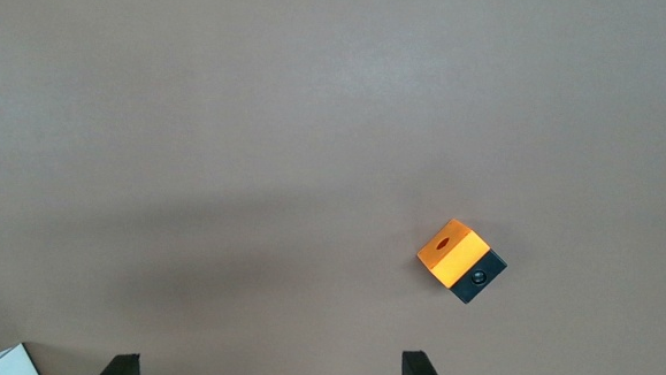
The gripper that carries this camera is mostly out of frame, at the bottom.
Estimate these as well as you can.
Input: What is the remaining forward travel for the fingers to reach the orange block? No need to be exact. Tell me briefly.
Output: 38 cm more.
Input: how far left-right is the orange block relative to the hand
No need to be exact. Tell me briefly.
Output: Best guess: 20 cm right.
